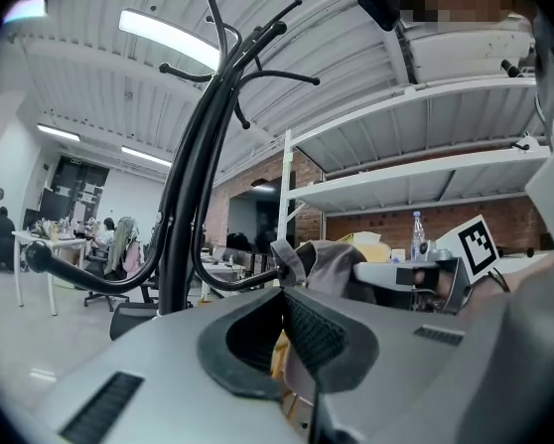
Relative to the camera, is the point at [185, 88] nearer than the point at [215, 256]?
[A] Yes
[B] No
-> A
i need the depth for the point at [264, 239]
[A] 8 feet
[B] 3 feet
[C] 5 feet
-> C
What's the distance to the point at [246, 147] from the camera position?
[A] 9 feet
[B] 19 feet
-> A
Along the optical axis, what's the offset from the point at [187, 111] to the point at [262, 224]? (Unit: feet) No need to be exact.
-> -1 foot
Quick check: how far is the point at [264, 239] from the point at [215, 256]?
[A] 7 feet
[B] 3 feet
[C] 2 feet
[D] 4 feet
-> D
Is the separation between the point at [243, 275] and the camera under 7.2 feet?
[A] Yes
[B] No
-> A
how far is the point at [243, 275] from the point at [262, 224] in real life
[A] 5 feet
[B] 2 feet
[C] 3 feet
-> B
